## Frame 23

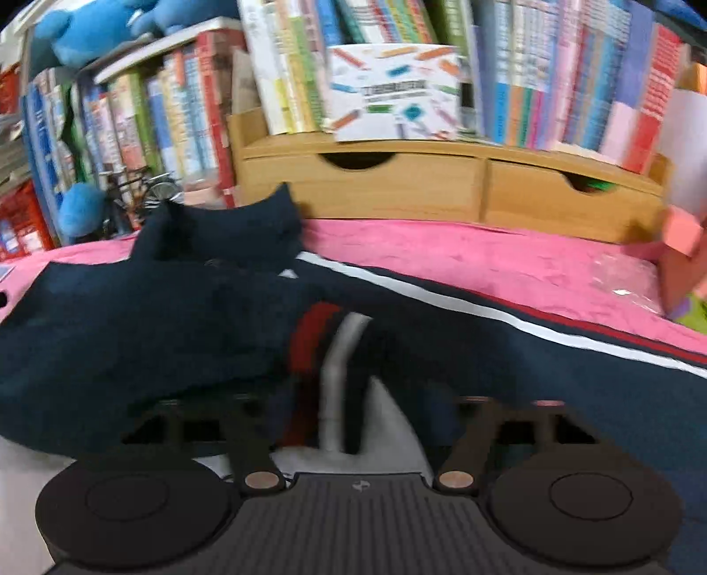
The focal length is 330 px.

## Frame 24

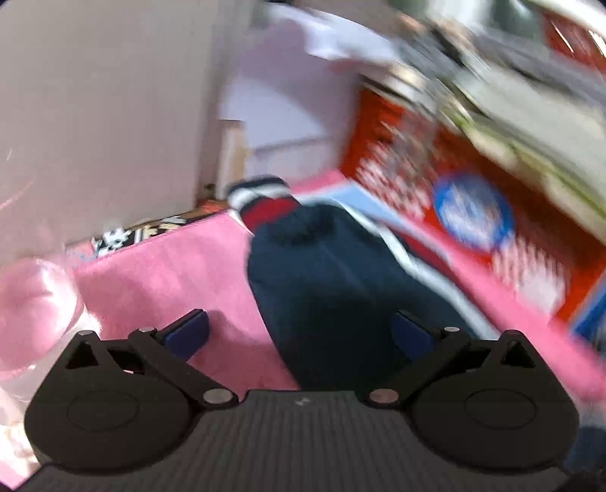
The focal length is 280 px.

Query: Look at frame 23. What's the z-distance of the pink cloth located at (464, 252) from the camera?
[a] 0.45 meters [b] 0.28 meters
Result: [b]
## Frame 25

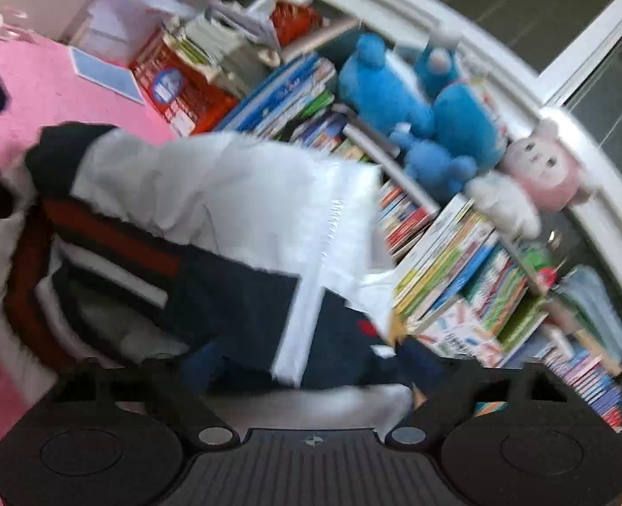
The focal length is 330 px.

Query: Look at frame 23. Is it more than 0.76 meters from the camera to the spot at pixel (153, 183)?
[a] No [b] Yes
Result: [a]
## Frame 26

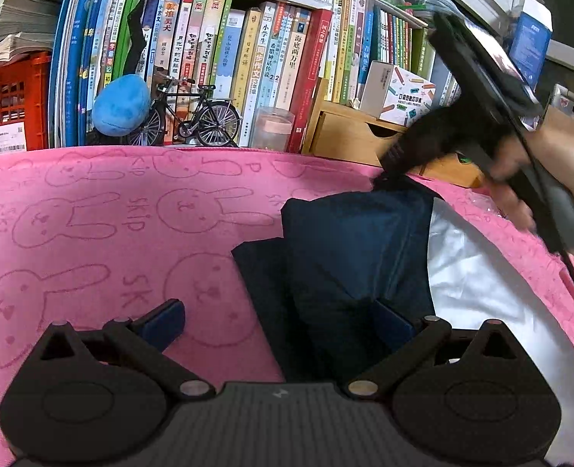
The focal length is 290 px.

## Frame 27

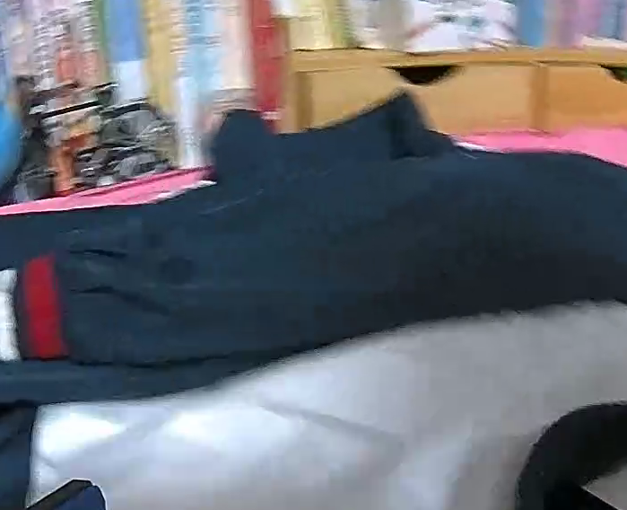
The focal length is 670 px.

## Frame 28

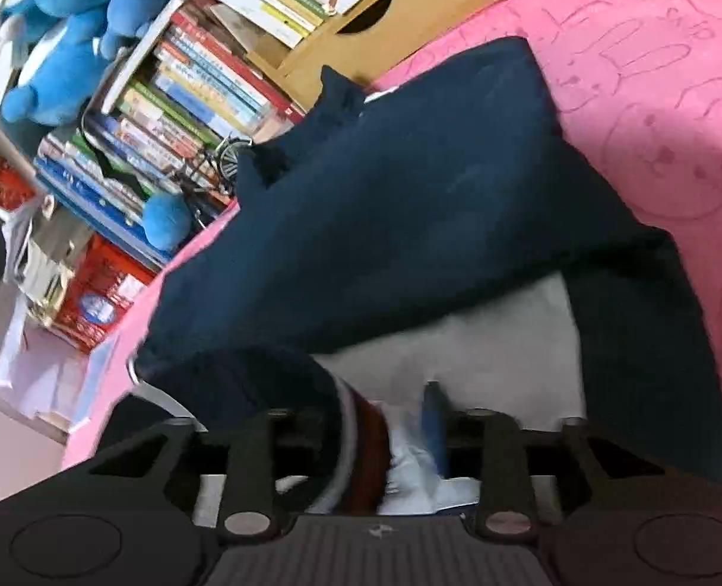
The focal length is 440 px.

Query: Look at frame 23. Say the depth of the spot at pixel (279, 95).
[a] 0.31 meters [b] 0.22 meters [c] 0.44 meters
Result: [a]
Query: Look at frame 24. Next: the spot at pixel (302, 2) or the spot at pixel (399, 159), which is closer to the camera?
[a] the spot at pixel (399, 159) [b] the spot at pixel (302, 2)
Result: [b]
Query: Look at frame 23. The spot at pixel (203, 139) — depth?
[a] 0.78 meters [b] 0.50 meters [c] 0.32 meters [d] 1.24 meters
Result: [c]
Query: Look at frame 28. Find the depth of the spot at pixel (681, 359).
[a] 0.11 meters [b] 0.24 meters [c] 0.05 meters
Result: [a]
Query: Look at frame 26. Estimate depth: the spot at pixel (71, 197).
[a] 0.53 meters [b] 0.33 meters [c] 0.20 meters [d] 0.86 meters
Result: [c]
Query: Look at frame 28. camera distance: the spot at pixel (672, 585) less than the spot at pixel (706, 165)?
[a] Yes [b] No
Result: [a]
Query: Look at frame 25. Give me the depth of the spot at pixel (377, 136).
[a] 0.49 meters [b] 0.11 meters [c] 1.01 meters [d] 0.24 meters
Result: [a]
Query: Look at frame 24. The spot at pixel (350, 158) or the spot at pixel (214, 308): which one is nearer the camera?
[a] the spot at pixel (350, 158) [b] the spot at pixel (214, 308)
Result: [b]
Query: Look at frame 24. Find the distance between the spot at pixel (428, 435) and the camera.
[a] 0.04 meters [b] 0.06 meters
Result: [a]
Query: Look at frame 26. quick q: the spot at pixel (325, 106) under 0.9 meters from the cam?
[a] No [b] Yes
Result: [b]
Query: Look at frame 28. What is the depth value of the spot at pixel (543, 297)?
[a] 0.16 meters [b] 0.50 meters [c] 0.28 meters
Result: [a]
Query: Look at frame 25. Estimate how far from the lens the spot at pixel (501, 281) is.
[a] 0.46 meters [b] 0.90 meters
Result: [a]
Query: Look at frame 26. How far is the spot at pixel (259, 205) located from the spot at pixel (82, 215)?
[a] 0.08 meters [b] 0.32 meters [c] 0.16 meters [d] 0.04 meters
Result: [c]
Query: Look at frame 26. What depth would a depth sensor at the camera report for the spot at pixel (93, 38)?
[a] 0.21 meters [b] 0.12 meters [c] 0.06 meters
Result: [a]
